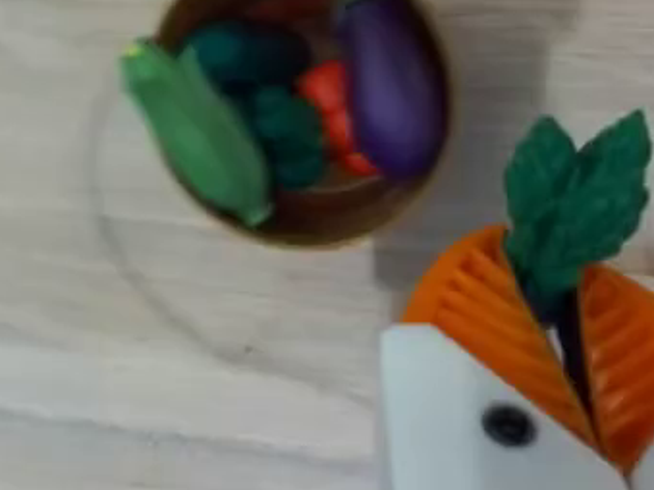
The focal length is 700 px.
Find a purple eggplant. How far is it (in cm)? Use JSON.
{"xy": [396, 97], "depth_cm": 32.7}
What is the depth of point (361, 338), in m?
0.434
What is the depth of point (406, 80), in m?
0.328
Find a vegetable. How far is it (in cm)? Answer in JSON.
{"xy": [217, 163], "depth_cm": 31.9}
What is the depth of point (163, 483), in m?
0.451
